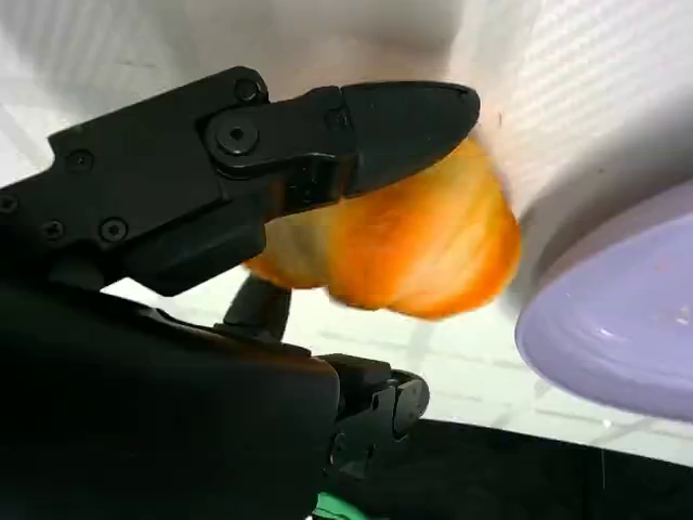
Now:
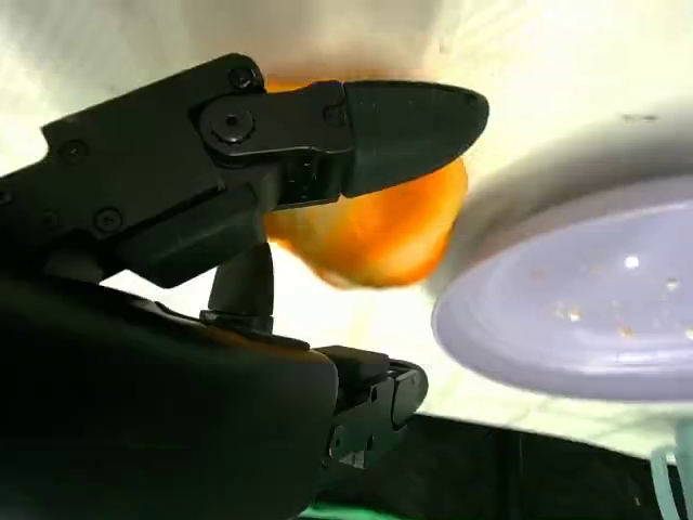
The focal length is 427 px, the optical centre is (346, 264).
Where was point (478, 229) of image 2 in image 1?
[579, 221]
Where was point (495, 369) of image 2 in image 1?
[593, 389]
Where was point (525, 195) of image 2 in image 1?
[649, 174]
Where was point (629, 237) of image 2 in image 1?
out of view
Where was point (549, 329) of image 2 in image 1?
[664, 341]
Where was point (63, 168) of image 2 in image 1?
on the gripper
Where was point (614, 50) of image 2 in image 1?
out of view
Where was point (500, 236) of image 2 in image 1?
[620, 228]
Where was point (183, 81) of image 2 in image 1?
on the gripper
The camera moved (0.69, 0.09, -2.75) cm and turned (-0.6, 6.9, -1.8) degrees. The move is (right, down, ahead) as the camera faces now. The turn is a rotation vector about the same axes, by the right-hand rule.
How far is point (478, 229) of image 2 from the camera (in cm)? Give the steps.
Match in image 1: (579, 221)
Lens distortion: small
With the camera's turn undone = (579, 221) rotated by (0.6, -6.9, 1.8) degrees = (517, 225)
Shift in x = 517 - 478 = 39 px
Pixels from centre = 517 - 346 = 171 px
Depth = (focal length * move right - pixels from centre * move ahead) / shift = (427 * 0.69 - 171 * (-2.75)) / 39 = (294.63 - (-470.25)) / 39 = 764.88 / 39 = 19.6 cm
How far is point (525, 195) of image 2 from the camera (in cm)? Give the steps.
Match in image 1: (649, 174)
Lens distortion: small
With the camera's turn undone = (649, 174) rotated by (0.6, -6.9, 1.8) degrees = (580, 184)
Shift in x = 580 - 525 = 55 px
Pixels from centre = 580 - 346 = 234 px
Depth = (focal length * move right - pixels from centre * move ahead) / shift = (427 * 0.69 - 234 * (-2.75)) / 55 = (294.63 - (-643.5)) / 55 = 938.13 / 55 = 17.1 cm
